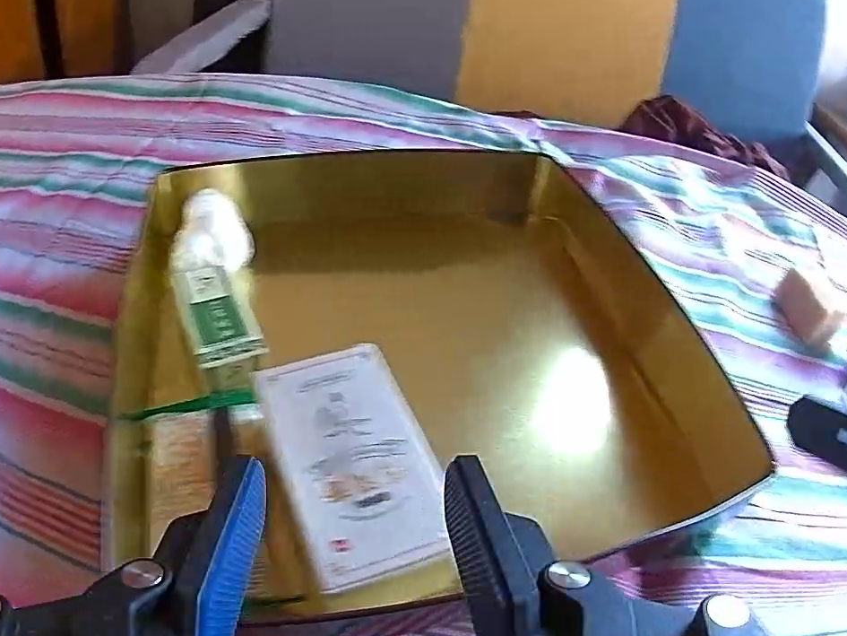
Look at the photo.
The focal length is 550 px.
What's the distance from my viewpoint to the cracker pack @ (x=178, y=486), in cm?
20.7 centimeters
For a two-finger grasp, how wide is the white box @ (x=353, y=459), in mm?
54 millimeters
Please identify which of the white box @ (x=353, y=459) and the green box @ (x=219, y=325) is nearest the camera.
the white box
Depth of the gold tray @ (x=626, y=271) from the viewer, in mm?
299 millimeters
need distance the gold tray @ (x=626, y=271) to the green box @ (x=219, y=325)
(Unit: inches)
9.2 inches
